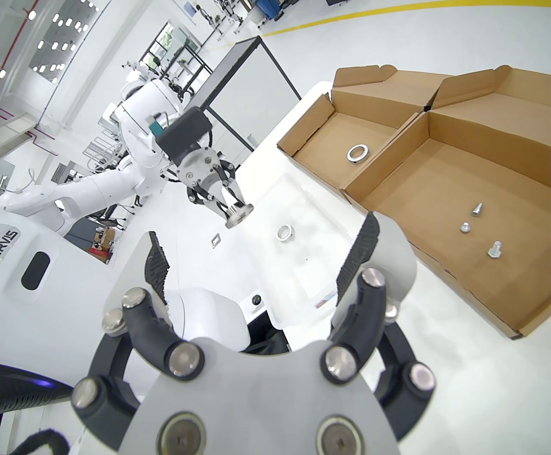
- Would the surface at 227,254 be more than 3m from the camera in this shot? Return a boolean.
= false
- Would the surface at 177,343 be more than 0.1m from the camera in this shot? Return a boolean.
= false
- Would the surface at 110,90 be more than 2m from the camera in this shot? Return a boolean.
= true
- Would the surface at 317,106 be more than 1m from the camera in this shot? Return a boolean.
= false
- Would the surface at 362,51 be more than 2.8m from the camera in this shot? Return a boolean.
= false
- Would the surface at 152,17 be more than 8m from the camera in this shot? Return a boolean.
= false
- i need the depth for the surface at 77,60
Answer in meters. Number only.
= 4.32
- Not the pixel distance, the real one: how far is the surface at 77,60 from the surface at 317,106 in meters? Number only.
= 6.59
